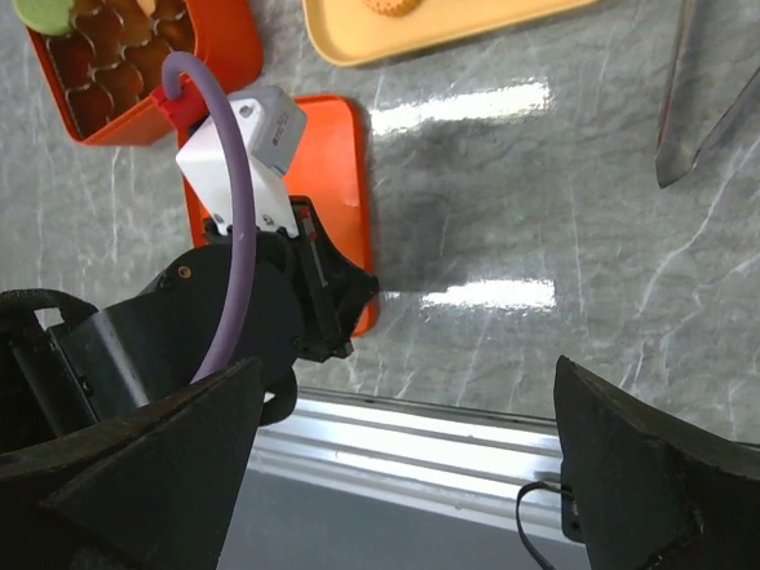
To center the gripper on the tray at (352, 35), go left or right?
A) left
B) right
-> A
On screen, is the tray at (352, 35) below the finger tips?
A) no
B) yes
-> A
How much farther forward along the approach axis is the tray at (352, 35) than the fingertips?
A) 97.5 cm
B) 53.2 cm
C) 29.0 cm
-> C
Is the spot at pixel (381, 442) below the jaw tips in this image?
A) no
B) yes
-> B
